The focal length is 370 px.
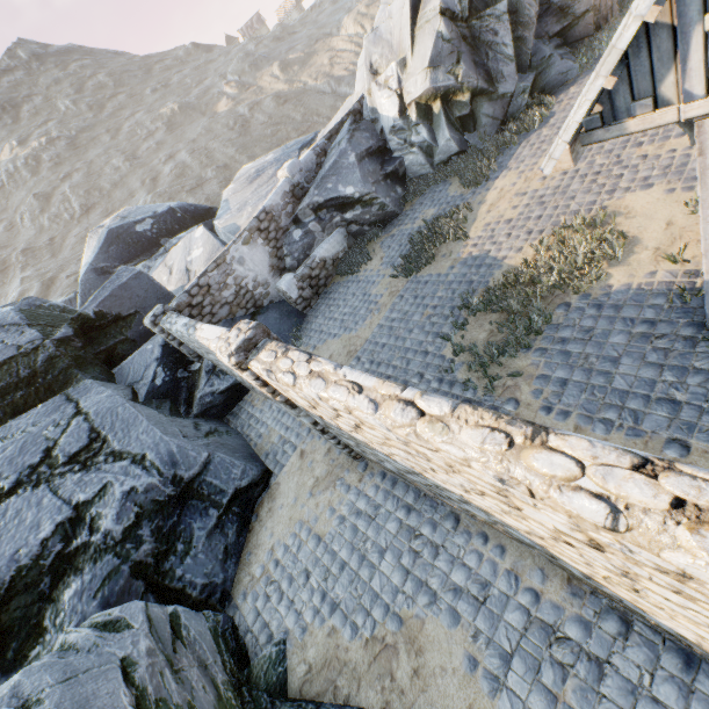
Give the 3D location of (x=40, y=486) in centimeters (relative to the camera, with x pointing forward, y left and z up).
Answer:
(669, 560, -236)

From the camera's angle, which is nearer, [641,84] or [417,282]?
[641,84]

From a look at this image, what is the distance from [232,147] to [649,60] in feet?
158

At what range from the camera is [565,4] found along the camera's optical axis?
11275 mm

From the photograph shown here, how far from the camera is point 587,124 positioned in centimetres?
349

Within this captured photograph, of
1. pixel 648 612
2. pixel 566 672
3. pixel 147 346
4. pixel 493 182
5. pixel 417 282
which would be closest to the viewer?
pixel 648 612

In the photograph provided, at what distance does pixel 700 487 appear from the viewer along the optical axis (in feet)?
5.30

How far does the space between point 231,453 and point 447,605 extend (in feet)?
17.4

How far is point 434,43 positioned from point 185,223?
13.5 m

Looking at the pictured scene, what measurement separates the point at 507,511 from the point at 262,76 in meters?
70.2

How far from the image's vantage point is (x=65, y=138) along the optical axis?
62143 mm

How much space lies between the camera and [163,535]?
6.70 metres

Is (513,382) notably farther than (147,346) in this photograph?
No

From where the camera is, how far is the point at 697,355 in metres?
4.68

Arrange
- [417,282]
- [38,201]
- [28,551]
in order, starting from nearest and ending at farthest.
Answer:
[28,551] → [417,282] → [38,201]

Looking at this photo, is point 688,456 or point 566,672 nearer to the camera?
point 566,672

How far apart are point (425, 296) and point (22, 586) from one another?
29.6 ft

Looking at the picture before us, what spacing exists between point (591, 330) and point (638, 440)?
75.5 inches

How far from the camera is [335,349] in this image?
9.72m

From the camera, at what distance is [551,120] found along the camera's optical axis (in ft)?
34.3

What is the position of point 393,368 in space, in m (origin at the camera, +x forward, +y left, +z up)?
(7.94, -0.85, -0.30)

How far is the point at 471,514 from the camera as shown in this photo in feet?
16.1

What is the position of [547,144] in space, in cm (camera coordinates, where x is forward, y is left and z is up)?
(980, -514, 560)
